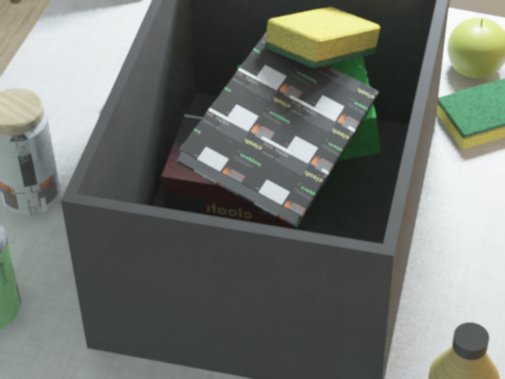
**Question:** Determine whether the sponge at (321,37) is positioned at a distance of less than 80 centimeters from the camera. (yes/no)
**Answer:** no

**Question:** Along the optical axis, what's the offset from point (349,376) to point (452,23) (centimeters)?
**Answer:** approx. 41 centimeters

**Question:** Okay, how far behind point (281,232) does point (218,30) sit (centimeters)?
**Answer:** approx. 36 centimeters

**Question:** Please report the distance between the lens and the jar at (26,154). Give it in centimeters.
**Answer:** approx. 139 centimeters

**Question:** Tell me how far into the scene point (30,326) sits, measured from the camera. Give it in centimeters.
**Answer:** approx. 136 centimeters

**Question:** depth from camera for the book at (278,132)
Give it in centimeters.
**Answer:** approx. 130 centimeters

